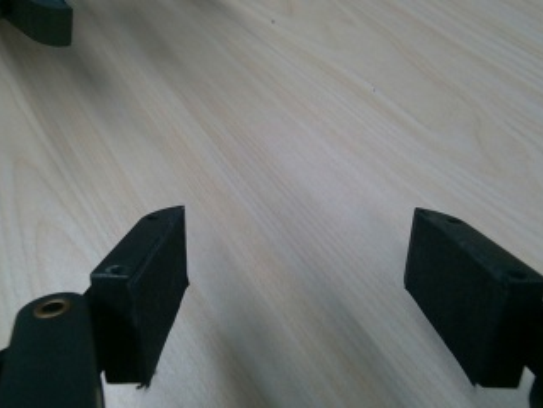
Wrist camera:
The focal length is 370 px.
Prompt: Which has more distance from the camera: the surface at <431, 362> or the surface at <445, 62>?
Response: The surface at <445, 62>

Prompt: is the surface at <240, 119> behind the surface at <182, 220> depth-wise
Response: Yes

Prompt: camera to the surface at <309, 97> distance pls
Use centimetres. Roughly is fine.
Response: 18 cm

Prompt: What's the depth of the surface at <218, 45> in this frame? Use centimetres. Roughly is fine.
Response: 21 cm

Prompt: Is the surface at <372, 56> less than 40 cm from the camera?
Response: Yes

